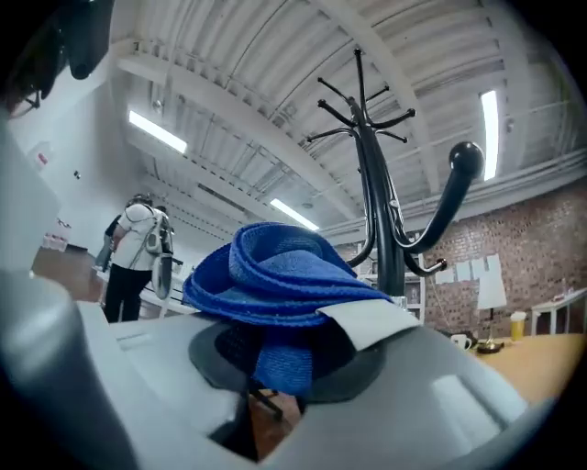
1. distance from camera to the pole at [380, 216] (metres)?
Looks like 0.18 metres.
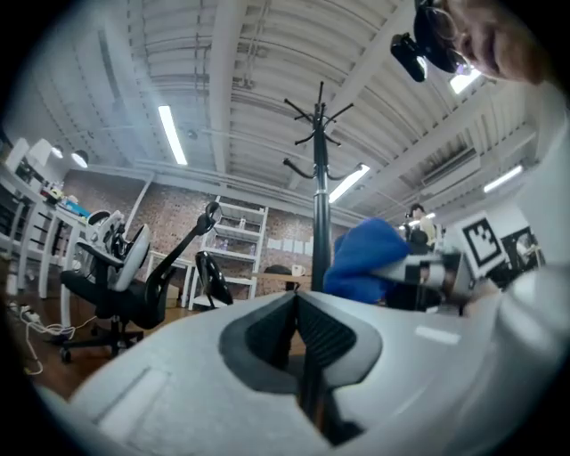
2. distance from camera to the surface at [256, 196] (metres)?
Looks like 3.05 metres.
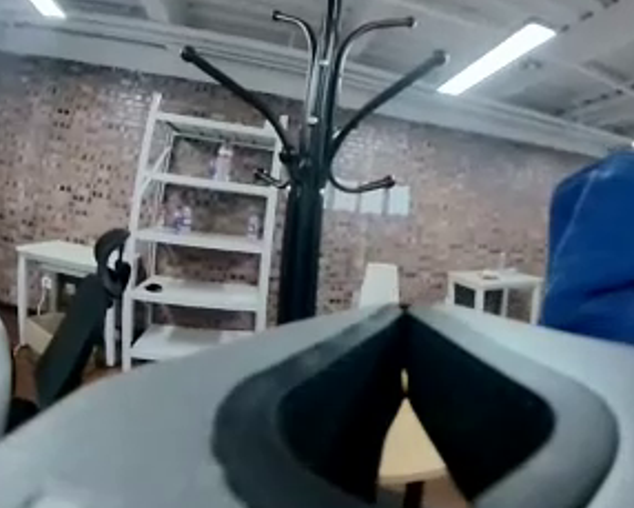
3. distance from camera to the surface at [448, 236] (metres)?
Looks like 3.16 metres.
